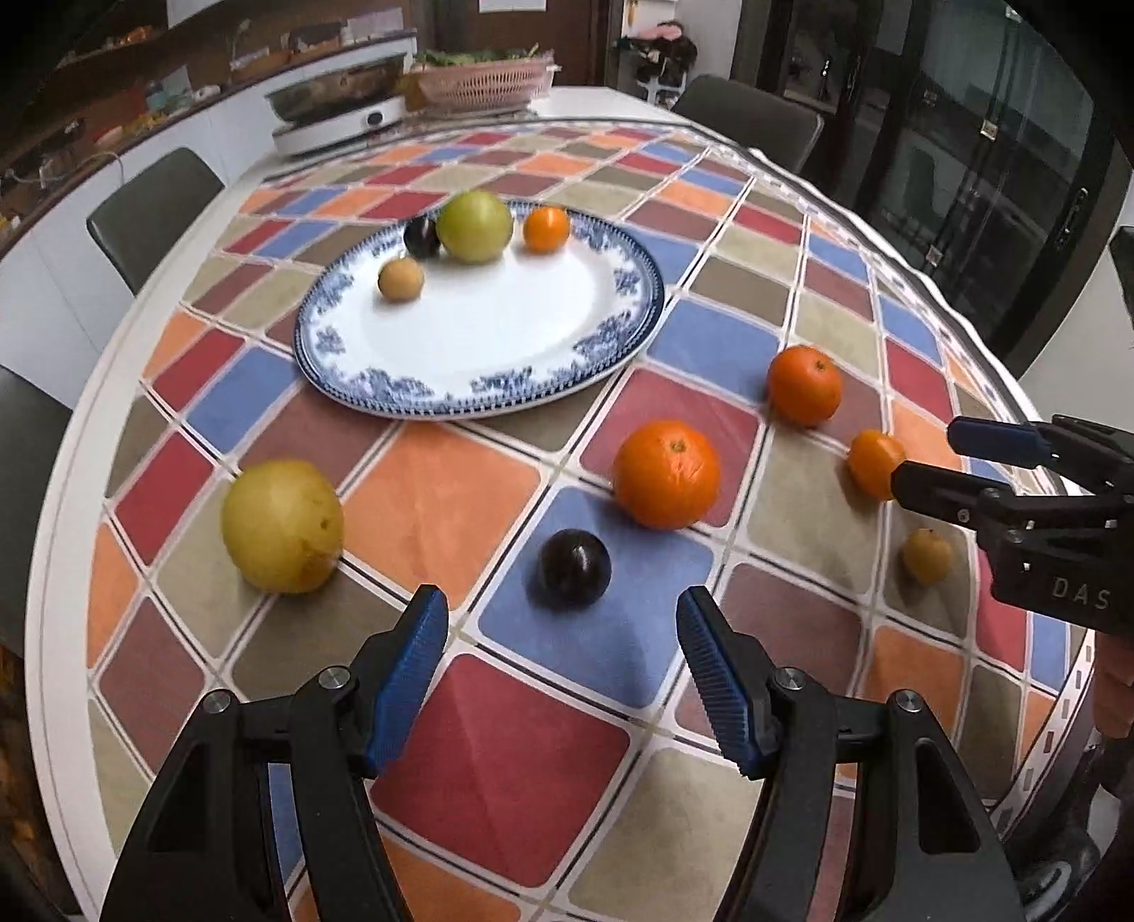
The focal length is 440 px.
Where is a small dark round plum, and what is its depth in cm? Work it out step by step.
Location: (574, 567)
Edge pixels: (559, 610), (586, 530)
Span in pixels = √((586 - 559)² + (610 - 530)²) = 84 px
Actual span ≈ 2.8 cm
Depth = focal length × actual span / span in pixels = 440 × 2.8 / 84 = 14.7 cm
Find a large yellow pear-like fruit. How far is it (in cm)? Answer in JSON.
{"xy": [283, 525], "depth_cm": 11.8}
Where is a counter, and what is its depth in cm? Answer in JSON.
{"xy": [837, 235], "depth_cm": 34.4}
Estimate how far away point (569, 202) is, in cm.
31.4
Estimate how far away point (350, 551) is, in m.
0.16
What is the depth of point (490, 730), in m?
0.12
